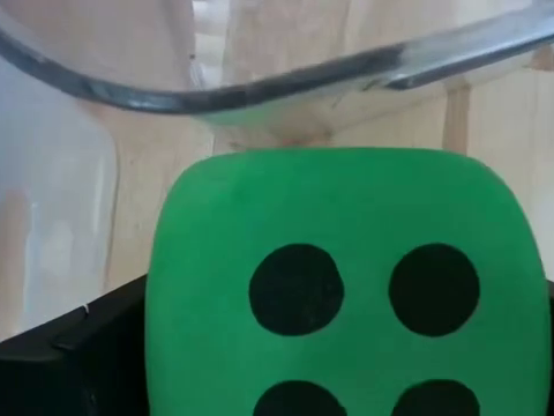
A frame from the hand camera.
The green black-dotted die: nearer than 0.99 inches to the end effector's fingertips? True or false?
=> false
